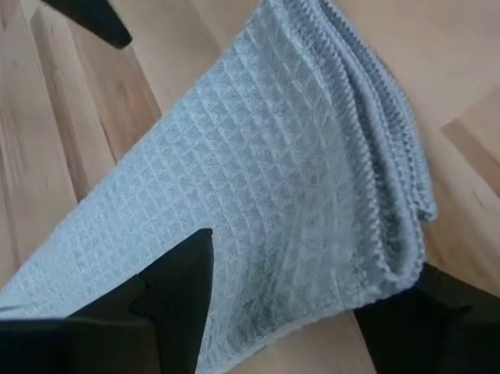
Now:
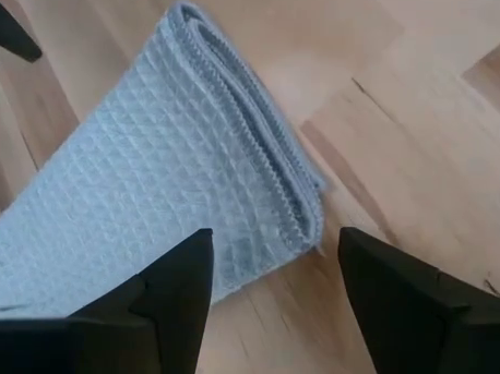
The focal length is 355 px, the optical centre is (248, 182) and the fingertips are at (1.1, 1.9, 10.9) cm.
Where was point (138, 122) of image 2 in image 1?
[231, 111]
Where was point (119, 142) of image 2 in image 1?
[208, 134]
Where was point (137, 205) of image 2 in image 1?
[223, 208]
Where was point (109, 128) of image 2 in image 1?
[198, 117]
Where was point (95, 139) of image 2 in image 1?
[182, 129]
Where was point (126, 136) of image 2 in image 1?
[216, 128]
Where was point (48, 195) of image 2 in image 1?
[127, 189]
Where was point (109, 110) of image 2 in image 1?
[200, 97]
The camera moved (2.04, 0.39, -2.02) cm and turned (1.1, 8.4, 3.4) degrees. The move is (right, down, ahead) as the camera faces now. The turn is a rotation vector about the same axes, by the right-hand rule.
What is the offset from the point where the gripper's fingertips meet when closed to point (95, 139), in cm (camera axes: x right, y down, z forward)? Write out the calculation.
Match in image 1: (182, 129)
Lens distortion: small
With the camera's turn undone = (182, 129) rotated by (-1.1, -8.4, -3.4) degrees = (124, 140)
Parallax in x = 124 − 95 = 29 px
Pixels from centre = 124 − 248 = -124 px
Depth = (focal length × move right − pixels from centre × move ahead) / parallax = (355 × 2.04 − (-124) × (-2.02)) / 29 = (724.2 − 250.48) / 29 = 473.72 / 29 = 16.3 cm
Right of the camera = (x − centre x) × depth / focal length = (95 − 248) × 16.3 / 355 = -7.0 cm
Down from the camera = (y − centre y) × depth / focal length = (139 − 182) × 16.3 / 355 = -2.0 cm
Offset = (right, down, depth) − fingertips = (-7.0, -2.0, 16.3) − (1.1, 1.9, 10.9) = (-8.1, -3.9, 5.4) cm
Between the fingers? no
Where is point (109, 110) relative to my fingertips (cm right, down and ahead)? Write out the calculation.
Match in image 1: (200, 97)
Lens distortion: small
With the camera's turn undone = (200, 97) rotated by (-1.1, -8.4, -3.4) degrees = (141, 106)
Parallax in x = 141 − 109 = 32 px
Pixels from centre = 141 − 248 = -107 px
Depth = (focal length × move right − pixels from centre × move ahead) / parallax = (355 × 2.04 − (-107) × (-2.02)) / 32 = (724.2 − 216.14) / 32 = 508.06 / 32 = 15.9 cm
Right of the camera = (x − centre x) × depth / focal length = (109 − 248) × 15.9 / 355 = -6.2 cm
Down from the camera = (y − centre y) × depth / focal length = (110 − 182) × 15.9 / 355 = -3.2 cm
Offset = (right, down, depth) − fingertips = (-6.2, -3.2, 15.9) − (1.1, 1.9, 10.9) = (-7.3, -5.1, 5.0) cm
Between the fingers? no
